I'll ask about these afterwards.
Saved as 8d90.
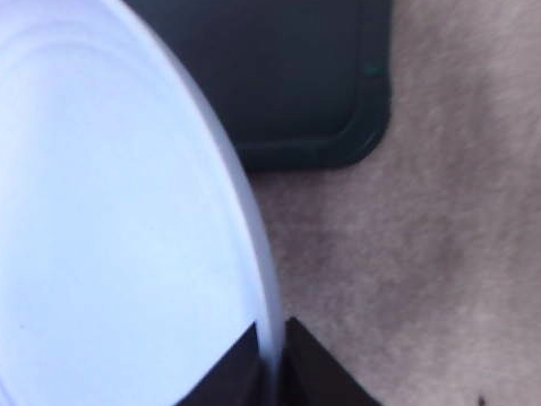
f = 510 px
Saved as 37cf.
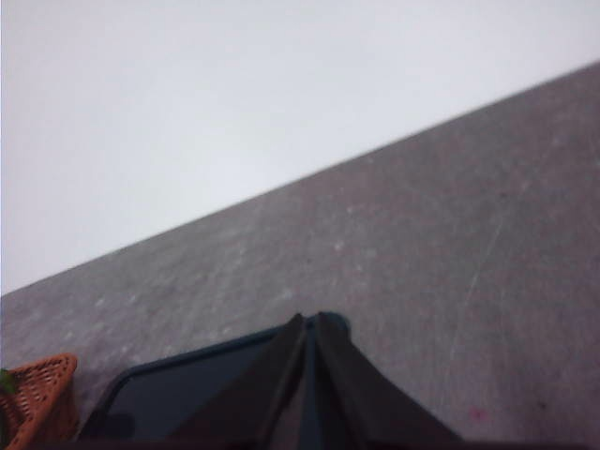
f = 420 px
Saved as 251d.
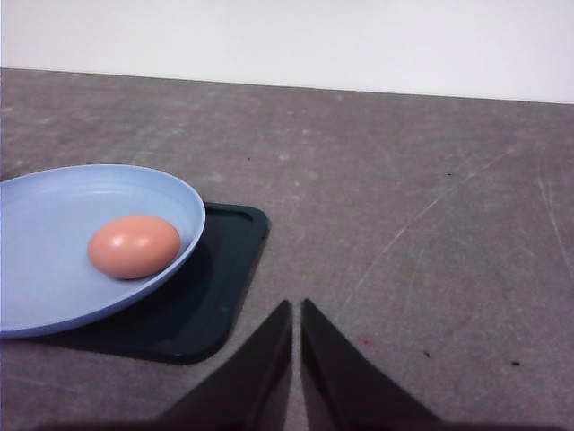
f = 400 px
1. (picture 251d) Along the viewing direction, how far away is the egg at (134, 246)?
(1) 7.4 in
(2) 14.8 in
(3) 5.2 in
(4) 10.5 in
4
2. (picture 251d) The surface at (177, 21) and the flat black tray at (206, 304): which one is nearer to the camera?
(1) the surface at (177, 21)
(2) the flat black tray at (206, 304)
2
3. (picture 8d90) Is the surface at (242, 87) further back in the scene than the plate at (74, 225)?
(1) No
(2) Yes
2
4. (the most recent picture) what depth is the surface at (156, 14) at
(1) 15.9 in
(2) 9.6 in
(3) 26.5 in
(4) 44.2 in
3
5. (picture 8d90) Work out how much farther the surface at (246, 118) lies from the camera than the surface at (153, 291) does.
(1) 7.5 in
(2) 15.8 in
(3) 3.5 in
3
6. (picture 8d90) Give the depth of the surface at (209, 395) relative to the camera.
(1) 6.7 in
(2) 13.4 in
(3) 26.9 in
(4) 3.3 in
4
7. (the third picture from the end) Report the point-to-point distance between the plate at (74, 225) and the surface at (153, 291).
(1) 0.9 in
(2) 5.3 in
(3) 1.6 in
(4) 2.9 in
3
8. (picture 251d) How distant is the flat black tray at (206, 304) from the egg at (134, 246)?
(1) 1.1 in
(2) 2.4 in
2
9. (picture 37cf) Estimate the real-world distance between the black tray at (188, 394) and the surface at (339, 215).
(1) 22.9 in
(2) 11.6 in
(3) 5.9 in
2
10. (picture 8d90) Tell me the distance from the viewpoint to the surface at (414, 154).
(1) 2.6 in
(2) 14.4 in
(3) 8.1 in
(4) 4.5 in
3
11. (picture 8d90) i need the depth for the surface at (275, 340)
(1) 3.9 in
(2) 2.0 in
1
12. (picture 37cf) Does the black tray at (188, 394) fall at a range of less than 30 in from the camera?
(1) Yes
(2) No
1
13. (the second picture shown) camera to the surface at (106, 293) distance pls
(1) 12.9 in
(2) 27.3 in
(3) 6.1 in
2
